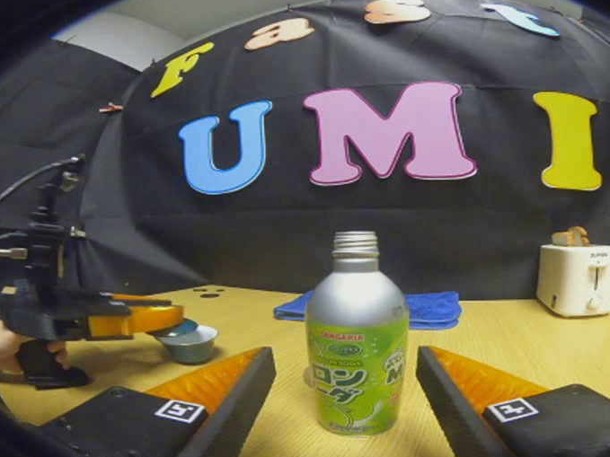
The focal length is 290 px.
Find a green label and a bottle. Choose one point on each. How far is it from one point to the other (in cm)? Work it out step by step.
Green label: at (354, 354), depth ≈ 17.3 cm
Bottle: at (358, 306), depth ≈ 17.6 cm
Gap across the image ≈ 3.6 cm
Depth gap = 17.6 - 17.3 = 0.3 cm
Total distance = √(gap across the image² + depth gap²) = √(3.6² + 0.3²) = 3.6 cm
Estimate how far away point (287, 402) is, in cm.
25.0
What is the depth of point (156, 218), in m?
0.720
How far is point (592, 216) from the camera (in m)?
0.462
